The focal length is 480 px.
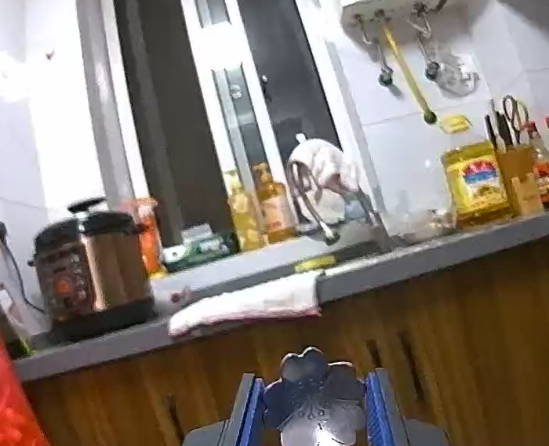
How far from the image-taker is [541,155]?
1.16 metres

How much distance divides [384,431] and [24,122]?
1.53 meters

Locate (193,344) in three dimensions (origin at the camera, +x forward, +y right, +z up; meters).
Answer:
(0.884, -0.156, -0.226)

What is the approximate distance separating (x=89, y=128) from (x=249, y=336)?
88.0 centimetres

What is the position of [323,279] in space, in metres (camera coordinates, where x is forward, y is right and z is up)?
(0.863, 0.088, -0.101)

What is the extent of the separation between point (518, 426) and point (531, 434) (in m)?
0.04

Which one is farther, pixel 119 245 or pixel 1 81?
pixel 1 81

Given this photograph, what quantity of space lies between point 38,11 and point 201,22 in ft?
2.01

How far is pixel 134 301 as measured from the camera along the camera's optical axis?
3.449ft

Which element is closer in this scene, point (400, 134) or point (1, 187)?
point (1, 187)

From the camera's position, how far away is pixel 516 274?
880 mm

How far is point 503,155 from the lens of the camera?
1260 mm

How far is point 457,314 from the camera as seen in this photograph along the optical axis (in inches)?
34.51

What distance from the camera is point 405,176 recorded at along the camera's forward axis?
1.44m

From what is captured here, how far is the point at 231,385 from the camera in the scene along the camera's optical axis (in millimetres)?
876

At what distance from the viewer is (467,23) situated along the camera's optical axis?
4.823 ft

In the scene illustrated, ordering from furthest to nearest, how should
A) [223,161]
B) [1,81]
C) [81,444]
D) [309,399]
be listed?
[223,161]
[1,81]
[81,444]
[309,399]
